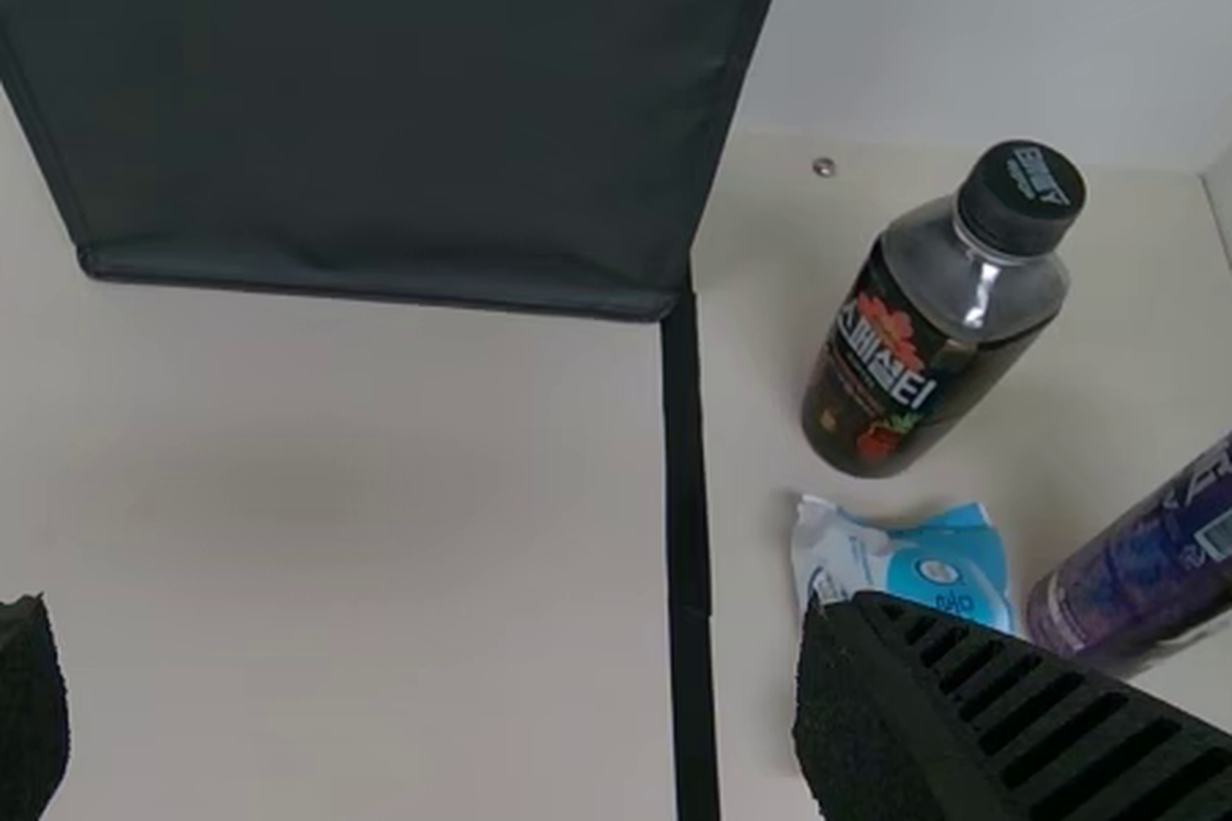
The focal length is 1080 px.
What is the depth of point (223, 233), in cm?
49.4
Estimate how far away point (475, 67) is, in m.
0.411
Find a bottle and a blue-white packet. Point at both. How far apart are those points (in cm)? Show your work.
Bottle: at (934, 316), depth ~ 40.7 cm
Blue-white packet: at (904, 559), depth ~ 43.2 cm
Difference in the image plane ~ 9.3 cm
Depth difference = 43.2 - 40.7 = 2.5 cm
Distance = sqrt(difference in the image plane**2 + depth difference**2) = sqrt(9.3**2 + 2.5**2) = 9.6 cm
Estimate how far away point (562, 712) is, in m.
0.448
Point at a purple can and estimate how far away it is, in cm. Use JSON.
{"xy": [1205, 551], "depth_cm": 38.2}
